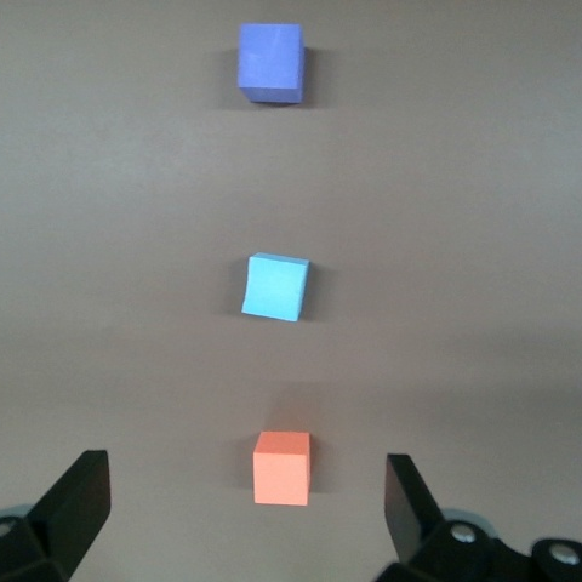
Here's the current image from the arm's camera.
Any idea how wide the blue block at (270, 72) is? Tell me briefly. 0.064 metres, roughly.
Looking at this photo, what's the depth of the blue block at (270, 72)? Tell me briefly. Around 0.465 metres.
